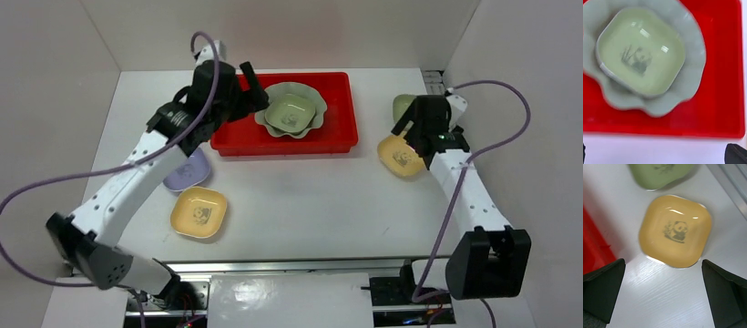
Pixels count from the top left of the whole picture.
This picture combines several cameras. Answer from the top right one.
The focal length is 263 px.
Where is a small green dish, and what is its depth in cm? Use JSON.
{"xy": [641, 53], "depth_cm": 46.6}
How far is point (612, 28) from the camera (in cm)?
42.7
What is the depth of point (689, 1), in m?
0.523
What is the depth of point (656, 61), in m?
0.479
